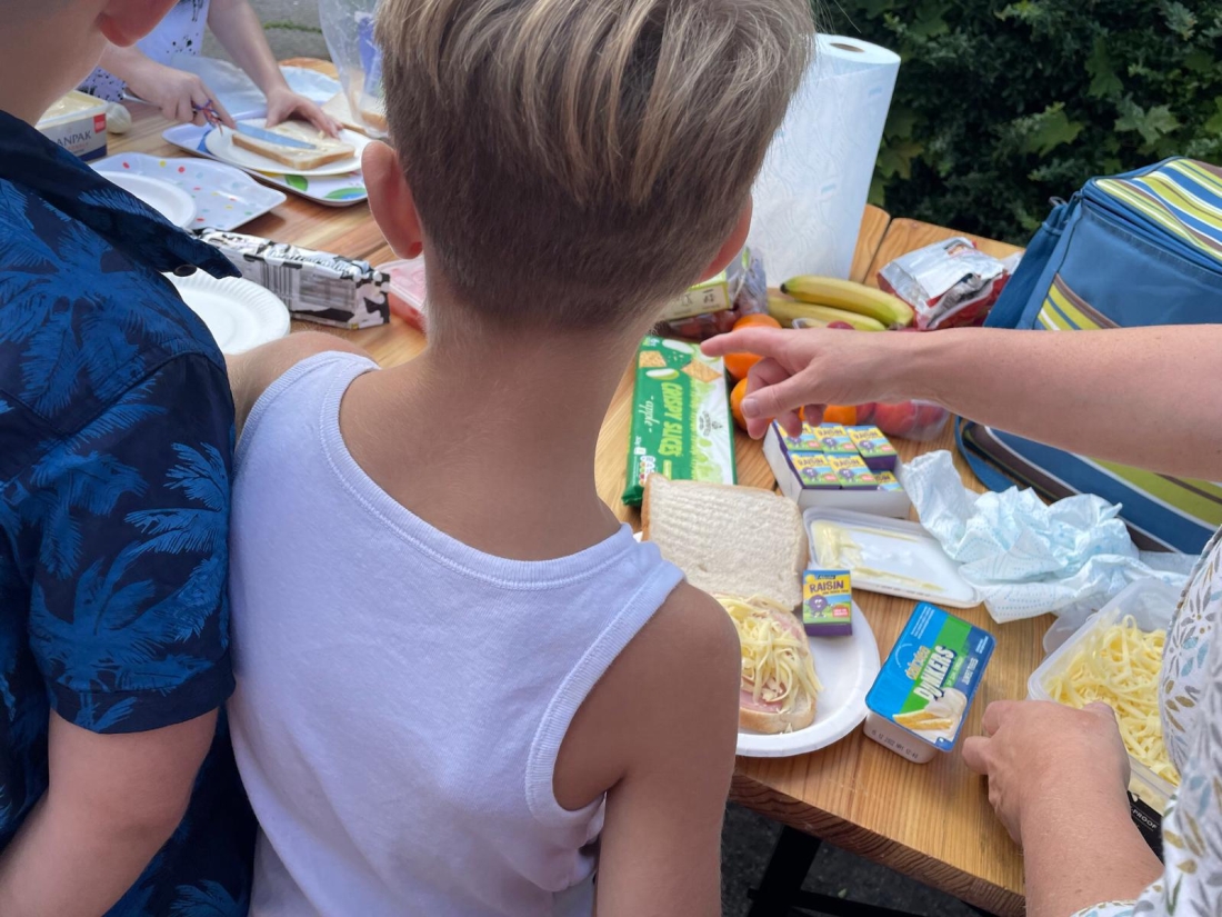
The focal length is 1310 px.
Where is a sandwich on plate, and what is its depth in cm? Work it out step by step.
Position in the image: (744, 585)
Edges: (698, 481), (805, 726)
Apparent span = √((805 - 698)² + (726 - 481)²) = 267 px
Actual span ≈ 19.5 cm
Depth = focal length × actual span / apparent span = 1310 × 19.5 / 267 = 95.7 cm
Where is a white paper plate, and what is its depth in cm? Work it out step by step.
Position in the image: (835, 694)
Edges: (774, 757), (872, 633)
Apparent span = √((872 - 774)² + (757 - 633)²) = 158 px
Actual span ≈ 10.6 cm
Depth = focal length × actual span / apparent span = 1310 × 10.6 / 158 = 87.9 cm
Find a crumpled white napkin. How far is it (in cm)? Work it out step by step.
Position in the image: (1033, 545)
Edges: (903, 484), (1182, 586)
Apparent span = √((1182 - 903)² + (586 - 484)²) = 297 px
Actual span ≈ 22.2 cm
Depth = focal length × actual span / apparent span = 1310 × 22.2 / 297 = 97.9 cm
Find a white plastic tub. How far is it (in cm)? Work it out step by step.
Position in the image: (1147, 616)
Edges: (1117, 597), (1134, 795)
Apparent span = √((1134 - 1117)² + (795 - 597)²) = 199 px
Actual span ≈ 13.9 cm
Depth = focal length × actual span / apparent span = 1310 × 13.9 / 199 = 91.5 cm
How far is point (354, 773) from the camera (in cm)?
69.0
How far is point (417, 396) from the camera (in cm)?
68.0
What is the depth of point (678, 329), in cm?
119.6
